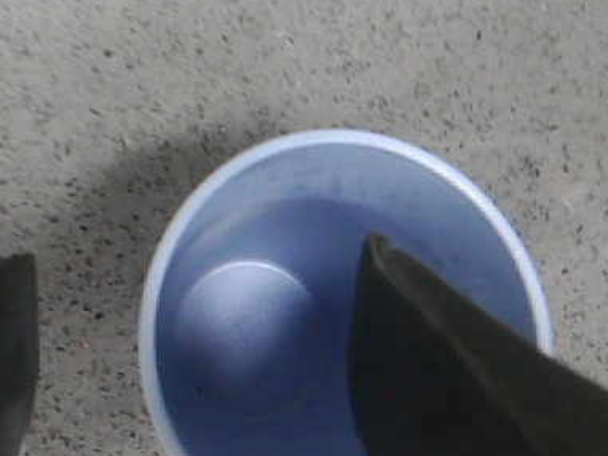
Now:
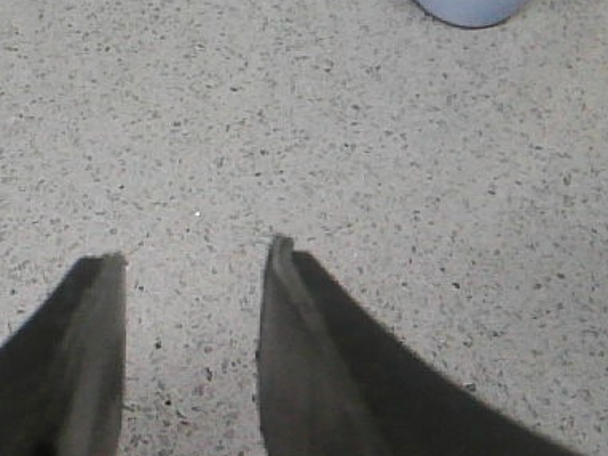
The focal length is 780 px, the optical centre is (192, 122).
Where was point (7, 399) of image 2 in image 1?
on the gripper
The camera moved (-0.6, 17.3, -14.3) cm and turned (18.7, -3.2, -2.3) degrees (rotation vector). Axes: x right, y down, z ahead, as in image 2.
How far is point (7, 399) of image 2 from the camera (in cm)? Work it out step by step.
Same point in image 1: it moves with the camera, so can't triangulate
Depth: about 7.6 cm
